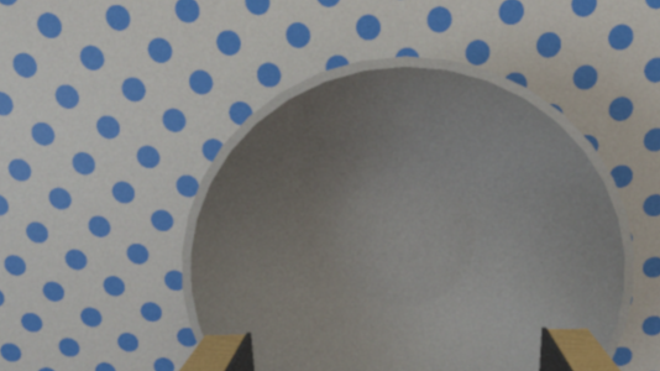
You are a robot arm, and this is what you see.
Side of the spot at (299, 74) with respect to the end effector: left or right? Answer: left
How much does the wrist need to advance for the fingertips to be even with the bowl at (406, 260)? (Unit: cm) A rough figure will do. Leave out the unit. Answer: 9
